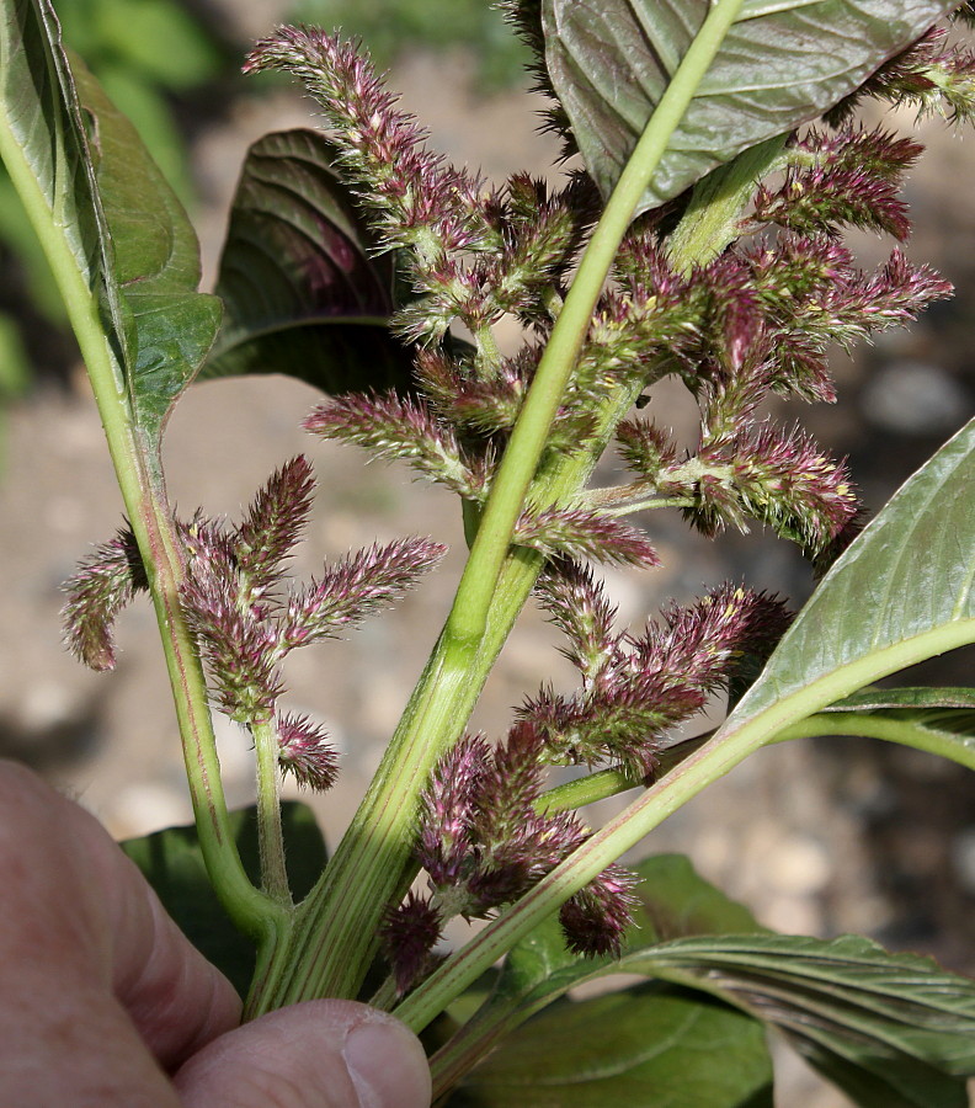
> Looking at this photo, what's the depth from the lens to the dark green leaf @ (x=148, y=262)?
around 0.26 metres
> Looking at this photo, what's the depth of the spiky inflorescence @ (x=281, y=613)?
around 0.25 metres
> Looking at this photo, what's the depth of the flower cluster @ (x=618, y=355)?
around 0.22 metres
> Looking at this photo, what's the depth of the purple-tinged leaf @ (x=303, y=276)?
around 0.30 metres
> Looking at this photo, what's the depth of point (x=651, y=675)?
around 0.23 metres
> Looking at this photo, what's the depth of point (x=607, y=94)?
around 0.23 metres
